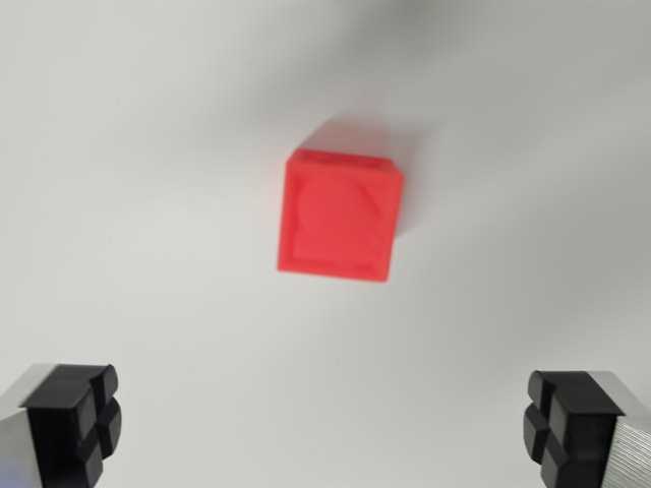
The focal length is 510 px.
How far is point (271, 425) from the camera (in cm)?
33.6
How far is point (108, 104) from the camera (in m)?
0.274
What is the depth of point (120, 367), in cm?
32.4
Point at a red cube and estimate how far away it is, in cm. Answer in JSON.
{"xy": [342, 197], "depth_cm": 23.7}
